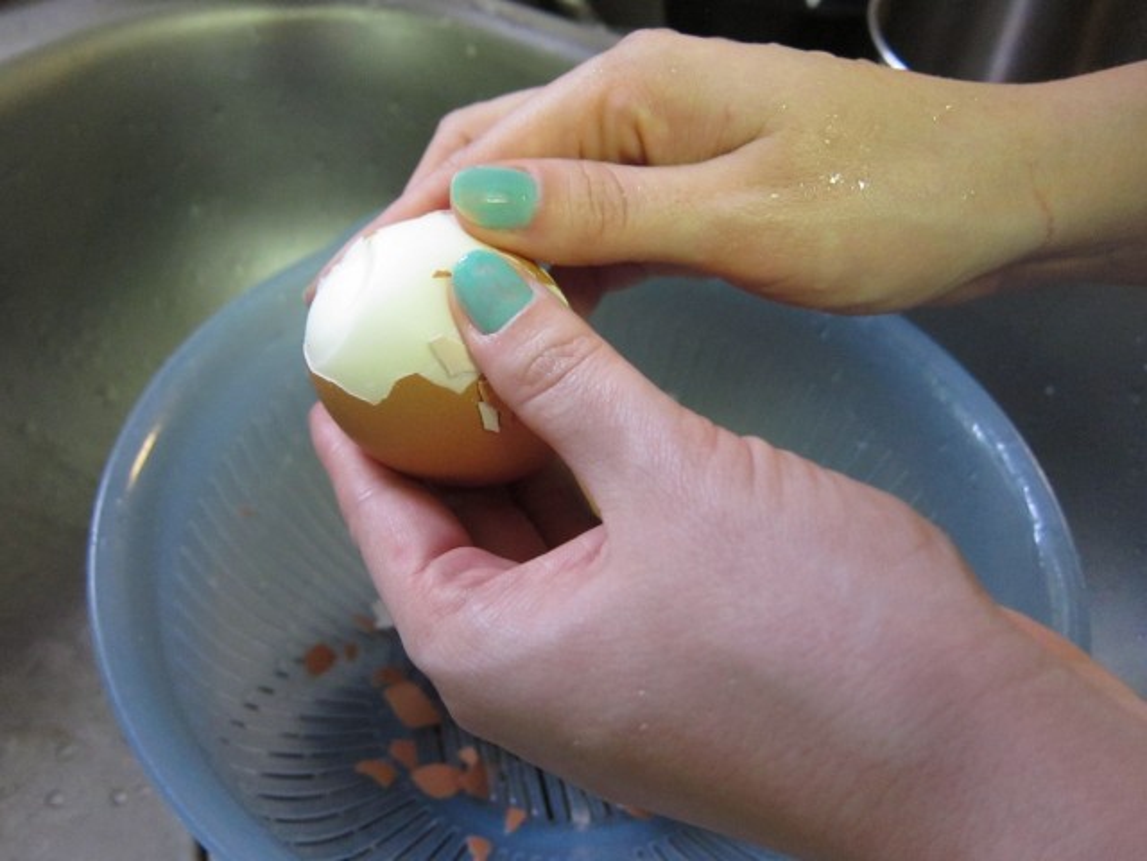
Operator: Judging by the image, how wide do you think the cracked eggshell at pixel column 411, row 359 is (cm)?
Robot: ~4.5 cm
Operator: What distance is the cracked eggshell at pixel column 411, row 359 from the camera at (cm)?
Robot: ~26.6 cm
